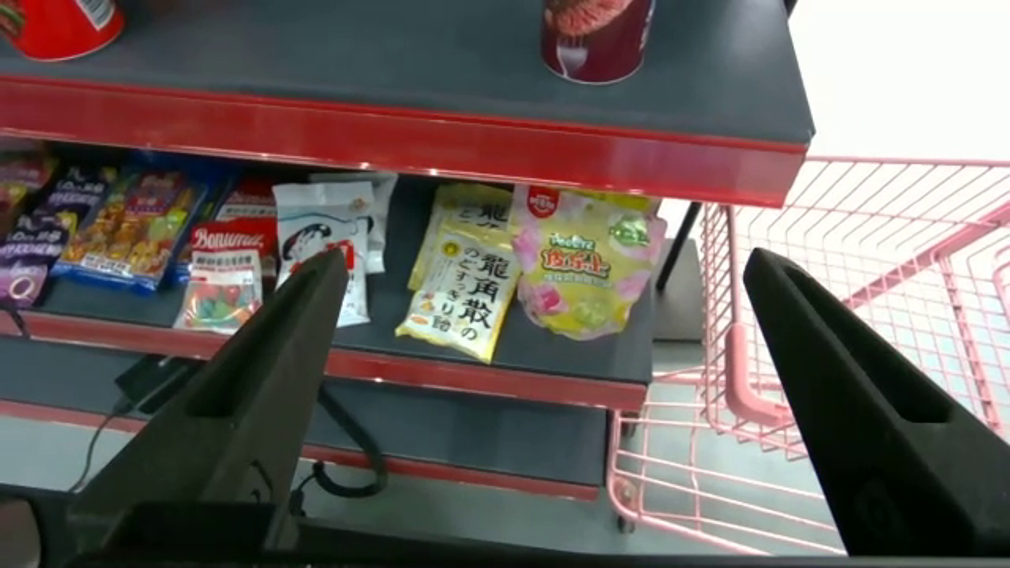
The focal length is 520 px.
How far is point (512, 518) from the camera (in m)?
1.053
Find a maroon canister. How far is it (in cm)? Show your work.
Pixel: (594, 33)
Endpoints: (542, 41), (644, 41)
Size in the image = 644 - 542 = 102 px
Real size ~ 5.8 cm
Depth = focal length * real size / size in the image = 520 * 5.8 / 102 = 29.6 cm
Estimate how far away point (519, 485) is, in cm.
102.9
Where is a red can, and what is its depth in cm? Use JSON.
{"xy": [57, 30], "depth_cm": 31.4}
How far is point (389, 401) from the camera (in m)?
1.063
